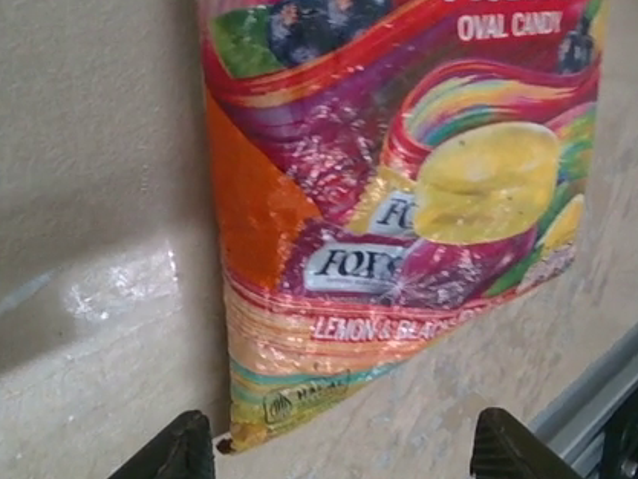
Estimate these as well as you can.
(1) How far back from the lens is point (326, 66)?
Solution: Roughly 10.4 cm.
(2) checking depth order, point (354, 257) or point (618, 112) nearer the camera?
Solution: Point (354, 257) sits closer.
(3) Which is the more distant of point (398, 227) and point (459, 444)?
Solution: Point (459, 444) is farther.
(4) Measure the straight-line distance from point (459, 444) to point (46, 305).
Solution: About 16.9 cm.
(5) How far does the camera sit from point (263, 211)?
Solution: Roughly 11.1 cm.
